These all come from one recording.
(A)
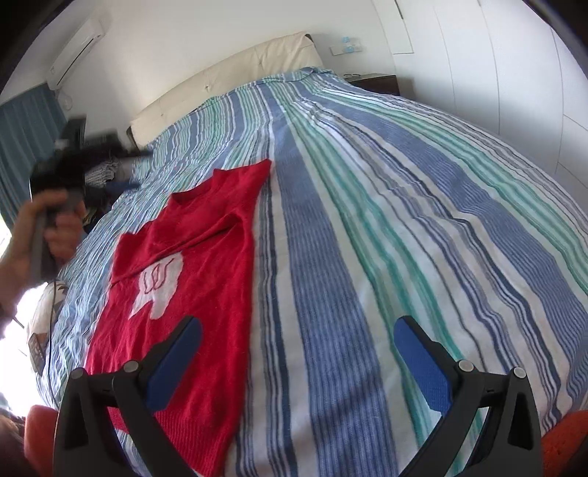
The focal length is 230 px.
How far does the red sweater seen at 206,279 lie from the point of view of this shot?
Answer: It's roughly 24.4 centimetres from the lens.
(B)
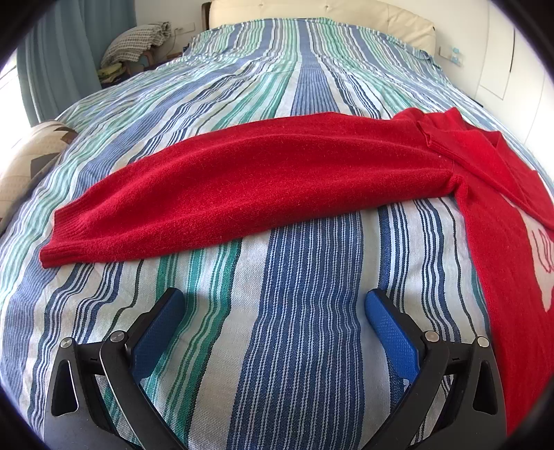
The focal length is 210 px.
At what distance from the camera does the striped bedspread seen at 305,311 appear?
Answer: It's roughly 8.3 centimetres from the lens.
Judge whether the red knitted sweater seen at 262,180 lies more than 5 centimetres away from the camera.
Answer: yep
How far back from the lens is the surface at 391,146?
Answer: That's 13.6 centimetres.
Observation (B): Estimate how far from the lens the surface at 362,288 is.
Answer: Estimated at 8.9 centimetres.
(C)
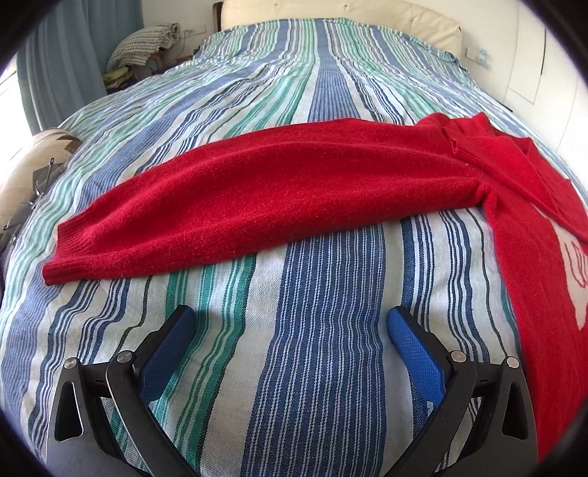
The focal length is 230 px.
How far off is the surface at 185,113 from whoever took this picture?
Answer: 22.8 centimetres from the camera.
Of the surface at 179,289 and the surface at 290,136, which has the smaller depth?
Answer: The surface at 179,289 is in front.
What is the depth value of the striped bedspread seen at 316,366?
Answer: It's about 7.4 centimetres away.
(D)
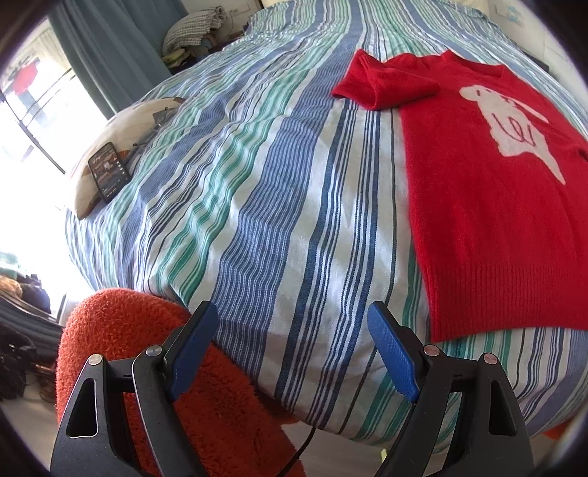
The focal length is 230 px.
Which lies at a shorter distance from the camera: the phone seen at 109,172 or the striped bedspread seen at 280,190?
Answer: The striped bedspread is nearer the lens.
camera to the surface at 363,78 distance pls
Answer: The surface at 363,78 sits about 24.1 centimetres away.
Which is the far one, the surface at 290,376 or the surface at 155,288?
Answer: The surface at 155,288.
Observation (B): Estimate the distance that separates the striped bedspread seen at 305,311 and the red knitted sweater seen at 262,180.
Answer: Approximately 7.4 centimetres.
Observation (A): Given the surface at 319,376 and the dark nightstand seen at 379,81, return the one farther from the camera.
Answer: The dark nightstand seen at 379,81, by depth.
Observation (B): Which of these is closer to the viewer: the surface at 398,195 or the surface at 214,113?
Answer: Looks like the surface at 398,195.
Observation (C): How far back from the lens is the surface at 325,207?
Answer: Maybe 11.1 centimetres.
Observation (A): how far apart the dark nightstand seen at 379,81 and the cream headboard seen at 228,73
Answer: About 106.8 centimetres, straight-line.
